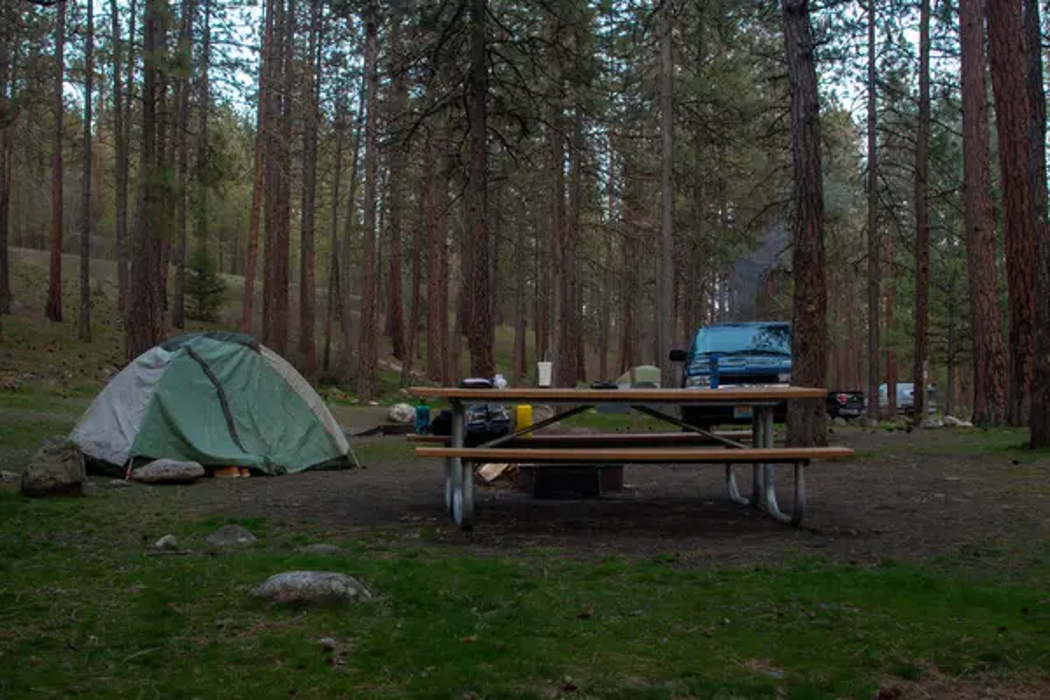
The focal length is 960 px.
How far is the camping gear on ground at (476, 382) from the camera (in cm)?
725.8
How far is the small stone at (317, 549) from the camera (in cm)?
578.3
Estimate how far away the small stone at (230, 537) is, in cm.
607.8
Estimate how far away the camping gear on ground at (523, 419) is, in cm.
975.0
